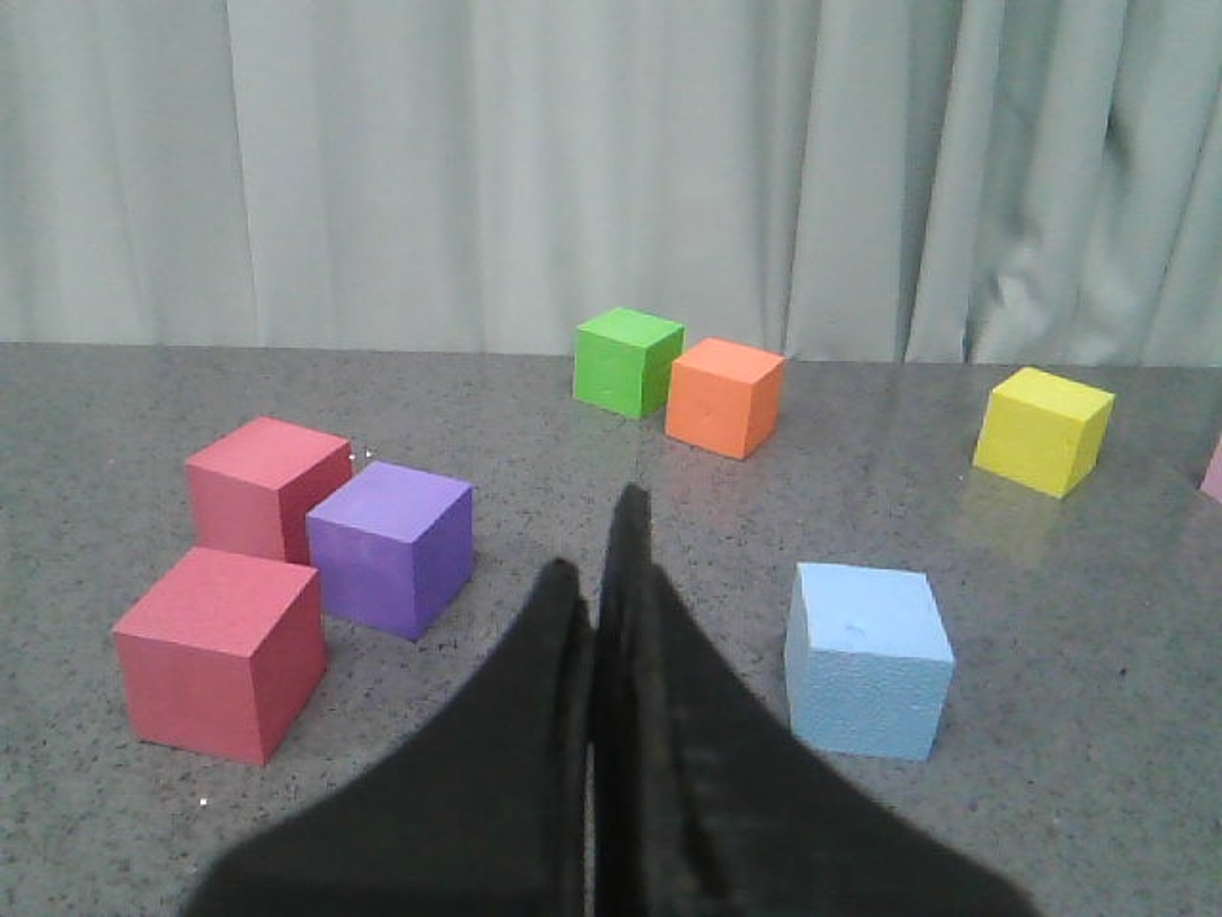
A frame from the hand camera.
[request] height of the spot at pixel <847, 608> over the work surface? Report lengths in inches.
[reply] 2.3 inches
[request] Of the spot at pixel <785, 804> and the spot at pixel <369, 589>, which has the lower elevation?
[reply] the spot at pixel <369, 589>
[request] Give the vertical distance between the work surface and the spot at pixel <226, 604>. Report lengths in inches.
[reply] 2.4 inches
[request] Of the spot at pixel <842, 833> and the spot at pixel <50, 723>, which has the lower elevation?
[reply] the spot at pixel <50, 723>
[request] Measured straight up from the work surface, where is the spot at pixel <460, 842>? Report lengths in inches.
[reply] 10.6 inches
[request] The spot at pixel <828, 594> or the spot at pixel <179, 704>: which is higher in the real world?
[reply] the spot at pixel <828, 594>
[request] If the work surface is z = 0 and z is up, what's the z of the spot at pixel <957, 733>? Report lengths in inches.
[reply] 0.0 inches
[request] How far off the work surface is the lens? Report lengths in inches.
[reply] 12.6 inches
